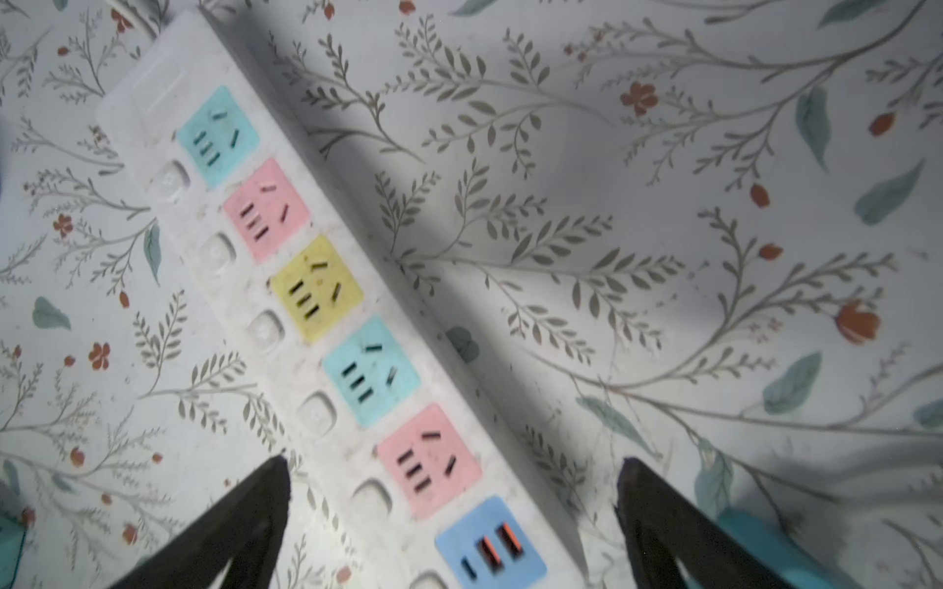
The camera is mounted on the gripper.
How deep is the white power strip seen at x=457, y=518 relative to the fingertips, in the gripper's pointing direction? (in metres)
0.019 m.
